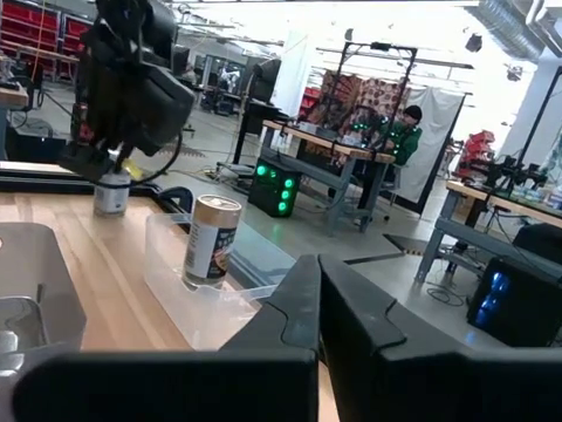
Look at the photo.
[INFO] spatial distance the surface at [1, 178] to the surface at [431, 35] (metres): 5.39
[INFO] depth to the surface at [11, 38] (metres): 4.45
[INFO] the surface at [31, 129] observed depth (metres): 2.15
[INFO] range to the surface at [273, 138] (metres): 4.18
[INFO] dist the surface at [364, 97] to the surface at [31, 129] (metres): 2.91
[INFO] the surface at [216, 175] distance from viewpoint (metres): 4.55
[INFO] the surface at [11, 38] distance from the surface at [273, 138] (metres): 3.40
